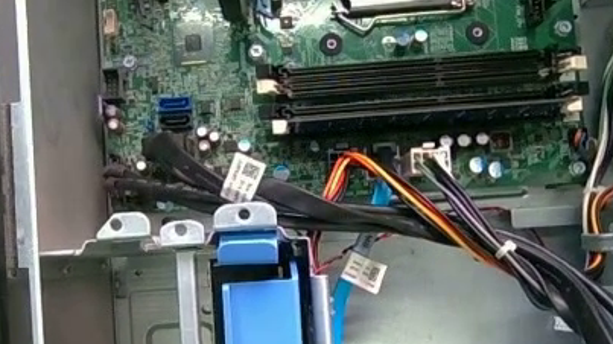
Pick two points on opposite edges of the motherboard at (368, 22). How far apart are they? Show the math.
True size ≈ 24.5 cm
Endpoints: (99, 22), (575, 22)
Apparent size = 575 − 99 = 476 px
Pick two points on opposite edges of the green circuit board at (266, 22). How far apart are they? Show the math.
True size ≈ 24.4 cm
Endpoints: (101, 22), (575, 22)
Apparent size = 575 − 101 = 474 px
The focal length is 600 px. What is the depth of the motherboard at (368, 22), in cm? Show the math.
Depth = focal length × true size / apparent size = 600 × 24.5 / 476 = 30.9 cm
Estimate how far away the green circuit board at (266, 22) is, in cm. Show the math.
Depth = focal length × true size / apparent size = 600 × 24.4 / 474 = 30.9 cm
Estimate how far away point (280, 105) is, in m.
0.297
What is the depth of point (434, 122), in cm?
29.5
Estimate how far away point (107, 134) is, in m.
0.310
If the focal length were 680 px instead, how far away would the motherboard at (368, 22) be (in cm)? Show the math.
Depth = focal length × true size / apparent size = 680 × 24.5 / 476 = 35.0 cm
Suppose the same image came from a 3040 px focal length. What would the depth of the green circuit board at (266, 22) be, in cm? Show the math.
Depth = focal length × true size / apparent size = 3040 × 24.4 / 474 = 156.5 cm
